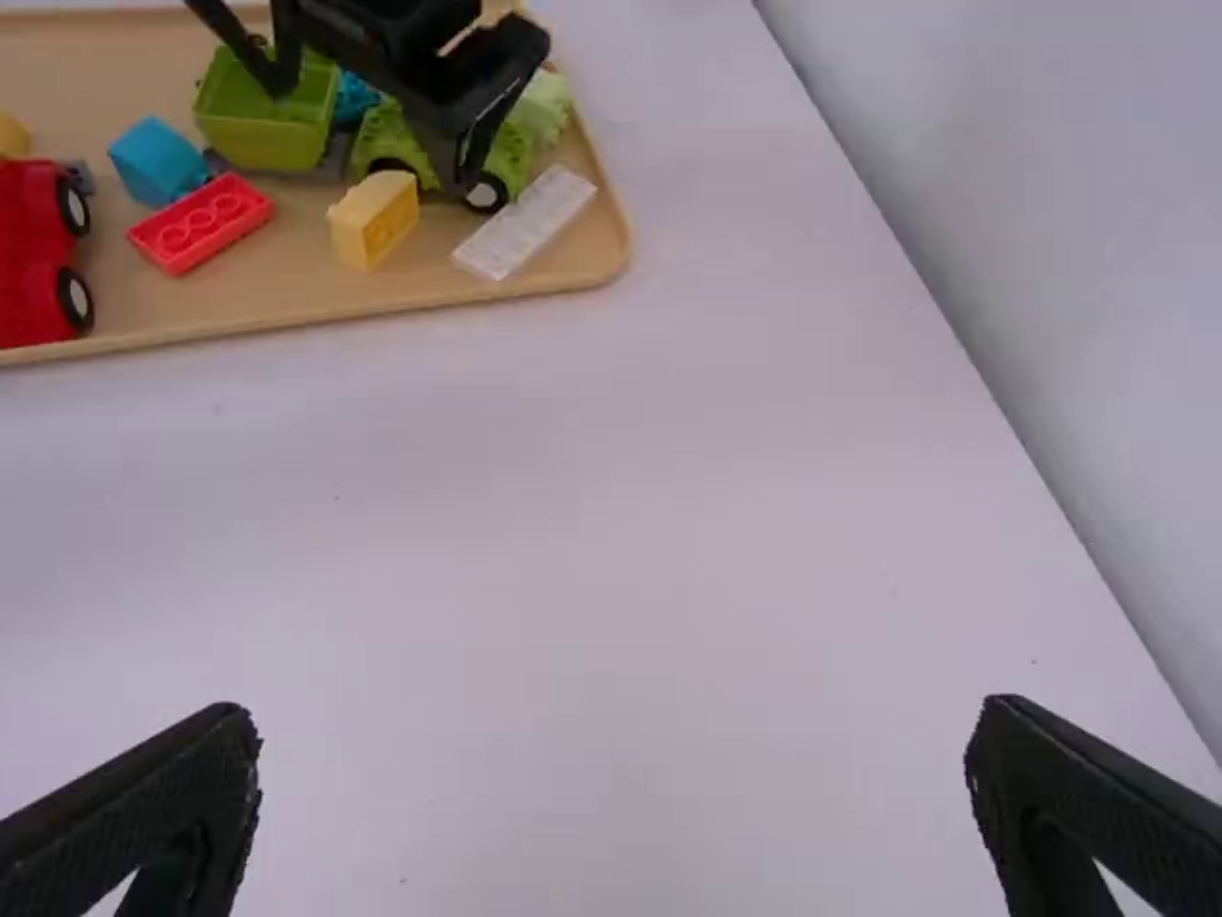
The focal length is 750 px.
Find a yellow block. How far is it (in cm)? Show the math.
Pixel: (375, 214)
Edge pixels: (336, 253), (413, 176)
Size in pixels = √((413 - 336)² + (253 - 176)²) = 109 px
Real size ≈ 5.6 cm
Distance = focal length × real size / size in pixels = 750 × 5.6 / 109 = 38.5 cm
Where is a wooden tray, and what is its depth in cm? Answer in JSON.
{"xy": [83, 75], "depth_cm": 43.7}
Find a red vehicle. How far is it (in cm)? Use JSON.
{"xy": [44, 211], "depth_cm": 33.8}
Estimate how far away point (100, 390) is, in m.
0.339
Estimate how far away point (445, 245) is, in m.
0.409
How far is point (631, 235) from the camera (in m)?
0.422
